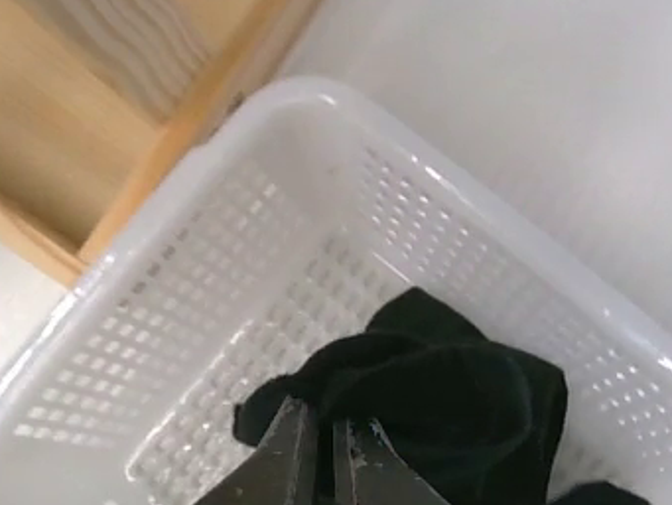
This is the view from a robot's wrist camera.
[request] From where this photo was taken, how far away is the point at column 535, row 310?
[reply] Its depth is about 13.7 inches.
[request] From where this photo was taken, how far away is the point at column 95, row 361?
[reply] Its depth is about 13.9 inches.
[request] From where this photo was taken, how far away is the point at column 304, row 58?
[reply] Its depth is about 17.7 inches.
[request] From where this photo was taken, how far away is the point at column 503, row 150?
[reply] Its depth is about 16.8 inches.
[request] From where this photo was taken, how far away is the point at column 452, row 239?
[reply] Its depth is about 13.9 inches.
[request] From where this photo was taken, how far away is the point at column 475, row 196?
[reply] Its depth is about 12.7 inches.
